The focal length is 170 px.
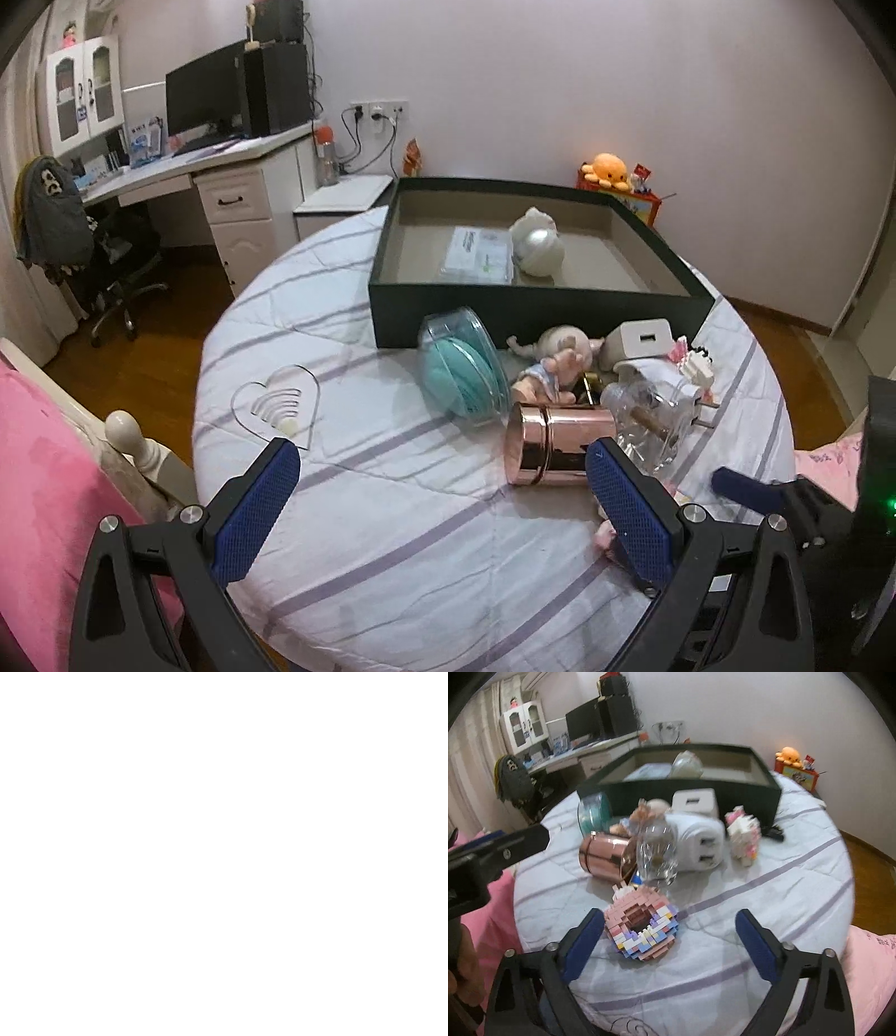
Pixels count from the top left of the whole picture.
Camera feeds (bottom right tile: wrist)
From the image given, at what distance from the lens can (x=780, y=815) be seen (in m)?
0.20

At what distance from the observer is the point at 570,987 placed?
97mm

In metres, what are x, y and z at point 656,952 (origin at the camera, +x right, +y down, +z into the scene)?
(-0.009, 0.062, 0.109)

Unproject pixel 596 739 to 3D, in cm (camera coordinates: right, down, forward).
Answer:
(-63.9, -110.7, 113.6)

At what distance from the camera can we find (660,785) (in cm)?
18.9

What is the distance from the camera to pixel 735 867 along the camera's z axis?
0.518 feet

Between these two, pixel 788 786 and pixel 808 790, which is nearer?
pixel 788 786

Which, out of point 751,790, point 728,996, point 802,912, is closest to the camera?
point 728,996

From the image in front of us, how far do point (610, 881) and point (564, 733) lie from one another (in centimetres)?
237.0

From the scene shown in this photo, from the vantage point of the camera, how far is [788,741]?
0.82 m

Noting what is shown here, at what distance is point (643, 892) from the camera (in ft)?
0.42

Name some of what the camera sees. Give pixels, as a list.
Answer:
- pink brick donut [641, 928]

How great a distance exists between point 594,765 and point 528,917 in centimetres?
125.5

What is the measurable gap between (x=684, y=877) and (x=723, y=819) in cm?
9.5

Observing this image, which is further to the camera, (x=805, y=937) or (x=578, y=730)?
(x=578, y=730)

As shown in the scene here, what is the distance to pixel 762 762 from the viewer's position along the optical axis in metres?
0.22

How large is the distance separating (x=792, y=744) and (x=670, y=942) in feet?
5.03

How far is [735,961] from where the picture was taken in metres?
0.10
